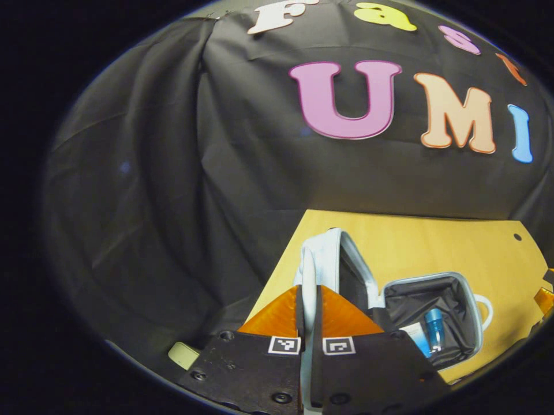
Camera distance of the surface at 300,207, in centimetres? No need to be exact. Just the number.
77
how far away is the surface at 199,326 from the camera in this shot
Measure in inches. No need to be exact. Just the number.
28
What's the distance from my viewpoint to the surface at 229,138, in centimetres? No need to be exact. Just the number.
64
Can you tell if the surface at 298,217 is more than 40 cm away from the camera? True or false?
True.
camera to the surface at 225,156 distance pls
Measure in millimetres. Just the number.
691
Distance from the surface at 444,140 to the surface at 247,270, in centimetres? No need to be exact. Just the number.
109
